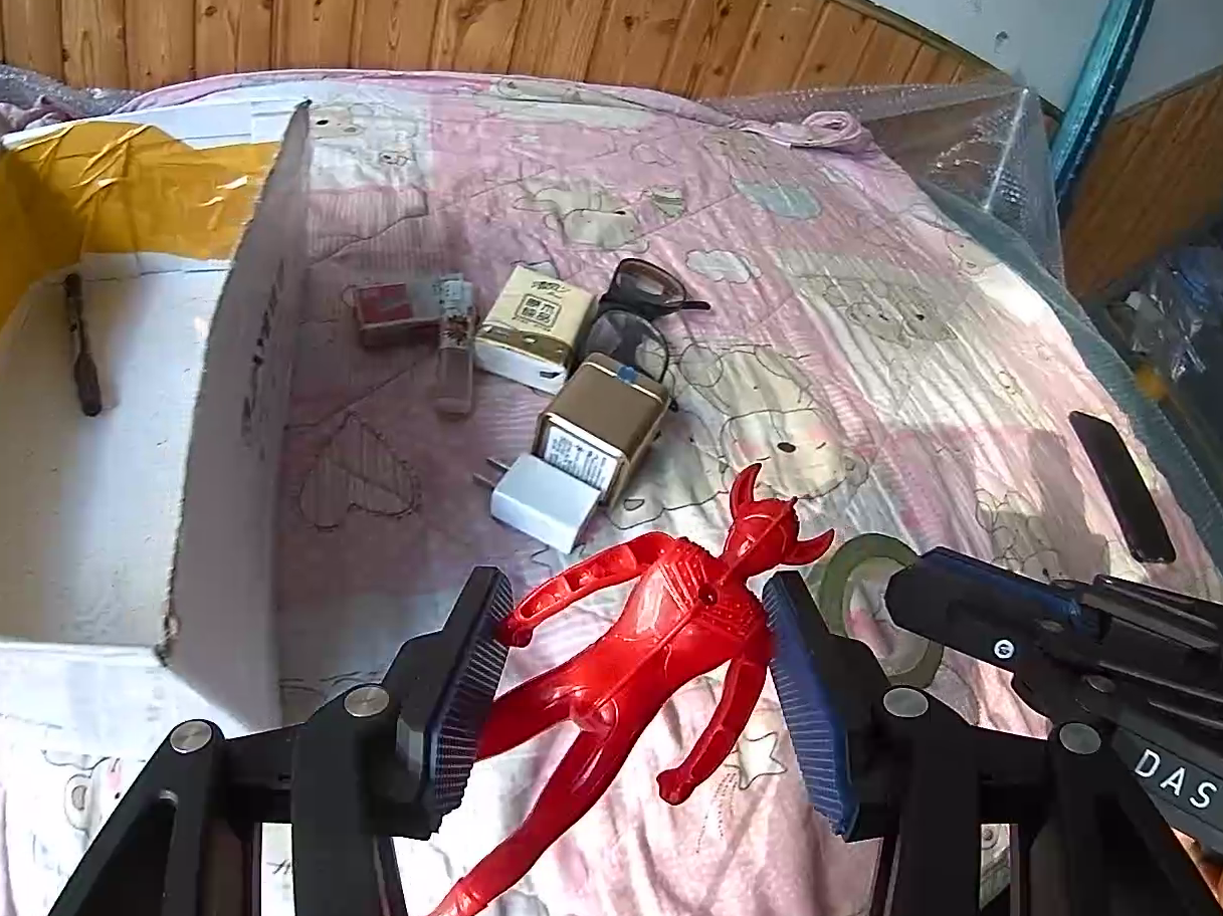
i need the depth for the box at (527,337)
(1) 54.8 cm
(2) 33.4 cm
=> (2)
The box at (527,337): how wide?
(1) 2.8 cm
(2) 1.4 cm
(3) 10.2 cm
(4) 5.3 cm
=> (4)
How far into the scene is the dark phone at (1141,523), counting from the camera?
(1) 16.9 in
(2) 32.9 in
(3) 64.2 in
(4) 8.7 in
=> (1)
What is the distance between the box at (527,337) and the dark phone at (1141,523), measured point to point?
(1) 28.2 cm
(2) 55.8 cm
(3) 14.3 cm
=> (2)
